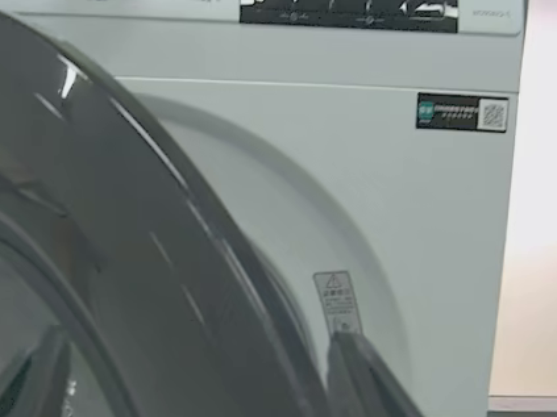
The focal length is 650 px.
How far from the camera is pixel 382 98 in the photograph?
461mm

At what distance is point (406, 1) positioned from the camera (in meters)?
0.441

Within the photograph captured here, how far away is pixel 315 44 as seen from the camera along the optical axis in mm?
444

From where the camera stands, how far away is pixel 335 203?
1.536 feet

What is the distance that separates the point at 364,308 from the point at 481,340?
0.091 metres

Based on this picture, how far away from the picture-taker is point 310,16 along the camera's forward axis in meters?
0.436

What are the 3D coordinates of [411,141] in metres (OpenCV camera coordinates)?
(0.090, -0.045, 0.470)

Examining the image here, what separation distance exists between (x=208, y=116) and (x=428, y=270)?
7.69 inches

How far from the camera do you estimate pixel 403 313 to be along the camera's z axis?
48.6cm

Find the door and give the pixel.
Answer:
(11, 122)

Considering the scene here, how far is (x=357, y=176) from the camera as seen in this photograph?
0.467m

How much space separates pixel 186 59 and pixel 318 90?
0.297 ft

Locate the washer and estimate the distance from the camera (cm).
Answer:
(406, 216), 47.8 cm

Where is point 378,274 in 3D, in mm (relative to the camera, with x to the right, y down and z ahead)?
(71, 50, 483)

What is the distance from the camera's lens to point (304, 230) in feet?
1.573
